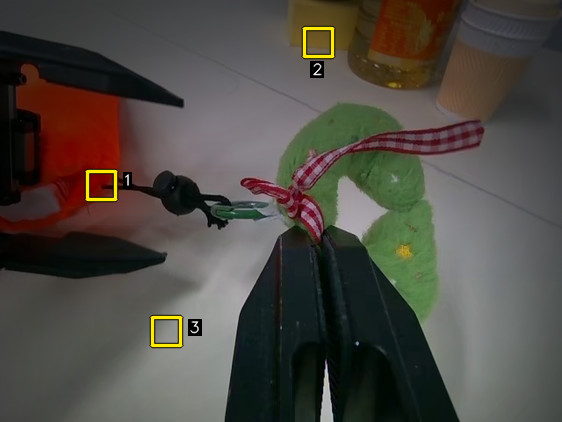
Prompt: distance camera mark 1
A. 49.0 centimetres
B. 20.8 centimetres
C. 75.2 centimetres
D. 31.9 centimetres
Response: B.

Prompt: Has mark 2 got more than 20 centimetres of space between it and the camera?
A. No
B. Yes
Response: B.

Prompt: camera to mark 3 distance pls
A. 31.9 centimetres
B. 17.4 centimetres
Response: B.

